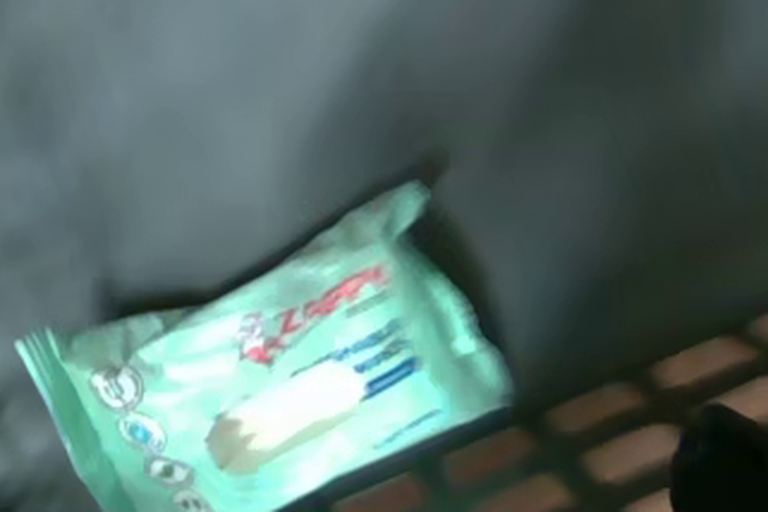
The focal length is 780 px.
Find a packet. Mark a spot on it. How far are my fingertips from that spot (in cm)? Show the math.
Where the fingertips would meet: at (293, 448), depth ~ 9.5 cm
Packet: at (230, 400), depth ~ 22.2 cm
Ahead = object depth - fingertip depth = 22.2 - 9.5 = 12.7 cm
Right of the fingertips ~ -1.9 cm
Down from the fingertips ~ 3.1 cm
Total distance = sqrt(ahead**2 + right**2 + down**2) = sqrt(12.7**2 + (-1.9)**2 + 3.1**2) = 13.2 cm
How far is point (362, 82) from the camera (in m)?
0.234
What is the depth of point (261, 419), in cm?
22.3
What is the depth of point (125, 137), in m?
0.229
